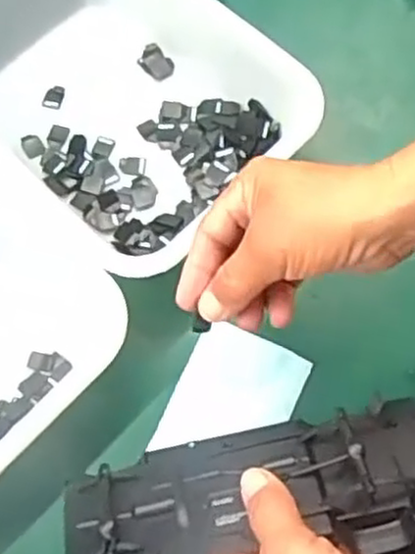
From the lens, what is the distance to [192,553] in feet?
1.198

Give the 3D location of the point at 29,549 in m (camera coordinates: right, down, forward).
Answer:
(-0.104, 0.158, 0.442)

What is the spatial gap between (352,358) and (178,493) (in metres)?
0.153

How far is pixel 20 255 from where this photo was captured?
51.1cm

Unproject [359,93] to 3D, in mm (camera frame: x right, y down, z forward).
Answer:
(113, -136, 544)

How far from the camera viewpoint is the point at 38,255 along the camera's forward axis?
19.99 inches

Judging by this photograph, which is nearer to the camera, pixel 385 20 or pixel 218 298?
pixel 218 298

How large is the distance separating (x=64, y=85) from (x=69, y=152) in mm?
59

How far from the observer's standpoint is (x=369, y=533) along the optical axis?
37.4 cm

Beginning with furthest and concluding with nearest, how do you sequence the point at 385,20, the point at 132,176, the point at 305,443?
the point at 385,20
the point at 132,176
the point at 305,443

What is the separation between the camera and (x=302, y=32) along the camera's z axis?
1.846 ft

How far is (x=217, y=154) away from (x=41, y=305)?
6.25 inches

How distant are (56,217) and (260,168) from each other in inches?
7.64

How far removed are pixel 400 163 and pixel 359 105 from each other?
8.30 inches

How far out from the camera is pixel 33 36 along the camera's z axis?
0.551 m

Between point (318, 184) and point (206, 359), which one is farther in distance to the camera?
point (206, 359)

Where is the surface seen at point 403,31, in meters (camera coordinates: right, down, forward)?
(0.153, -0.191, 0.569)

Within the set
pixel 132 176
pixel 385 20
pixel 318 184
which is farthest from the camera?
pixel 385 20

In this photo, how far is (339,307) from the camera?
0.483 metres

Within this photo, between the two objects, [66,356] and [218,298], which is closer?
[218,298]

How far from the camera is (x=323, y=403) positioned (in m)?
0.471

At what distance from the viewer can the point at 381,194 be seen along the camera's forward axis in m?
0.340

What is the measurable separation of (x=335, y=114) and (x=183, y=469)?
0.276m
